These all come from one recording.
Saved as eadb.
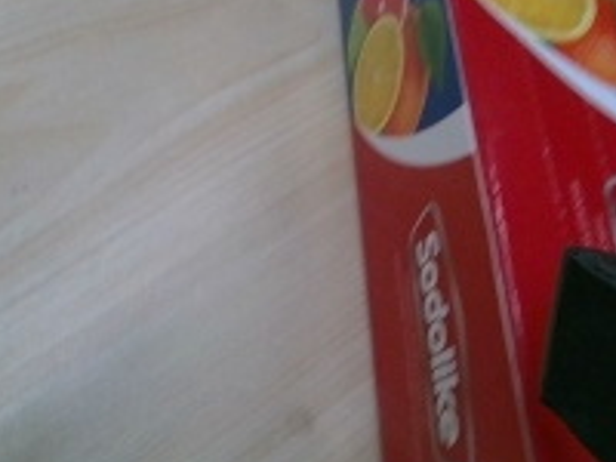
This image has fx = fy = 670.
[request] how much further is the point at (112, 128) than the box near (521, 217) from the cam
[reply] Around 34 mm
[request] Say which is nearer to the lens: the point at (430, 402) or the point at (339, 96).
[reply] The point at (430, 402)
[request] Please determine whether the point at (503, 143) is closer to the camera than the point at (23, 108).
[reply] Yes
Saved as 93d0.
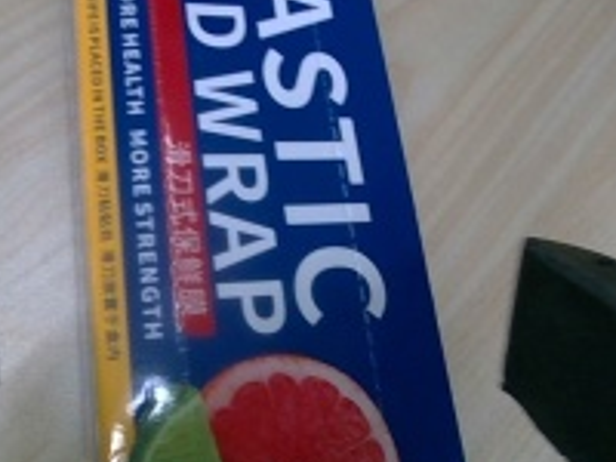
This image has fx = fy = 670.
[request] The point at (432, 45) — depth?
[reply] Around 189 mm
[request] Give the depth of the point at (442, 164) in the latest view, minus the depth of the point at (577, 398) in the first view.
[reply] 84 mm
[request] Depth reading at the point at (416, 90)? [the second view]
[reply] Around 182 mm
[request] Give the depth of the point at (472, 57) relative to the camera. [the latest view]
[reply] Around 192 mm
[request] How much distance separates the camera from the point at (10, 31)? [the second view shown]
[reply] Around 151 mm
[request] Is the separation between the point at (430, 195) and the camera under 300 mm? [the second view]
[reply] Yes
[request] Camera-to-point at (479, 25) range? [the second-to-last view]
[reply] Around 150 mm
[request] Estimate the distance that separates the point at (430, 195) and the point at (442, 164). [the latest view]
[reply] Around 10 mm
